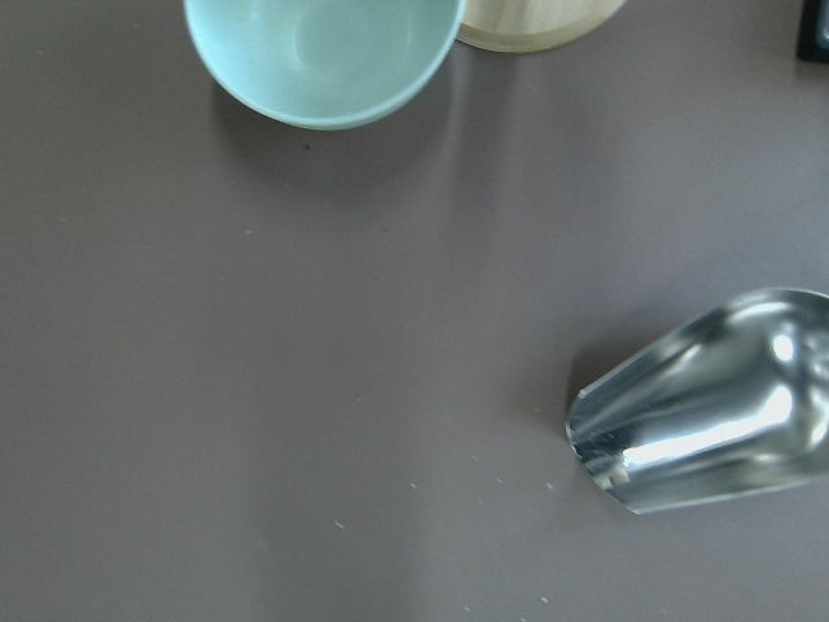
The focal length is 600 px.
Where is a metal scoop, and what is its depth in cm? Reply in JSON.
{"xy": [715, 415], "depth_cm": 30.2}
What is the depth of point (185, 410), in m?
0.342
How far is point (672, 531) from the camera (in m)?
0.326
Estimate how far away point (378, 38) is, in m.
0.333
